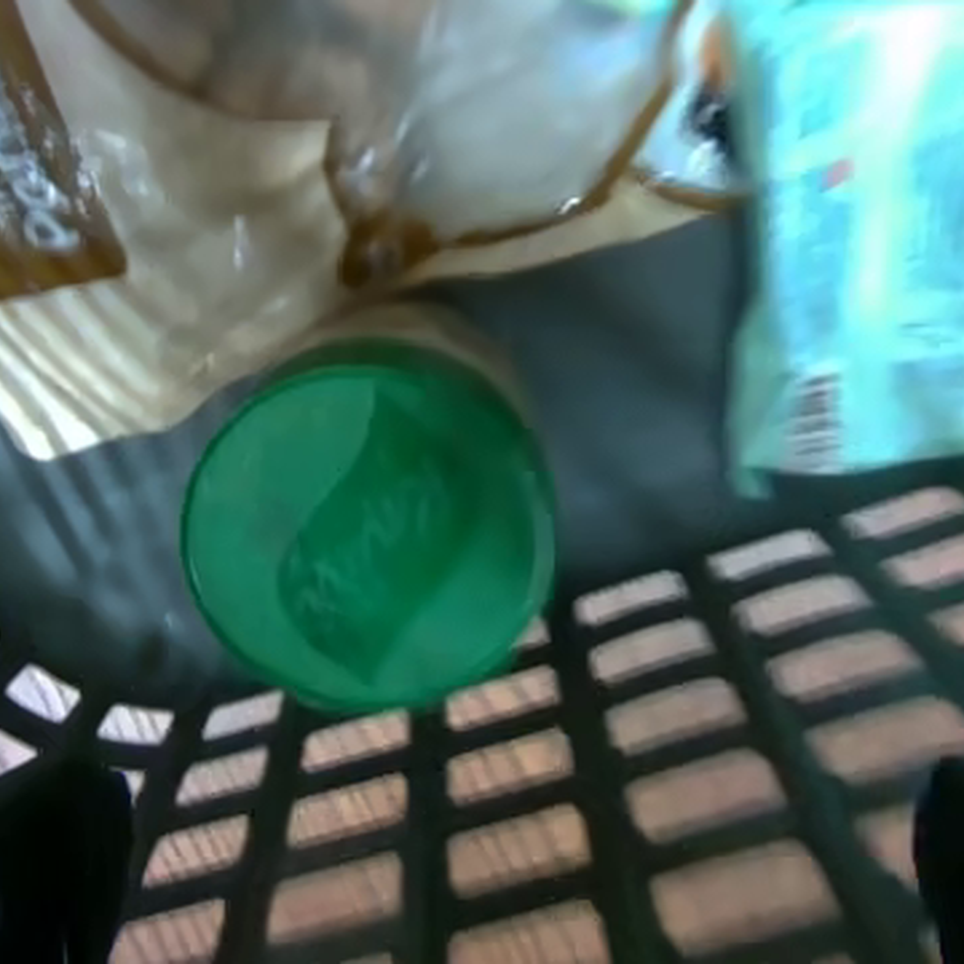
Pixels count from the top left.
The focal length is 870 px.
[INFO] the teal packet at pixel (887, 242) distance from fingertips: 15.7cm.
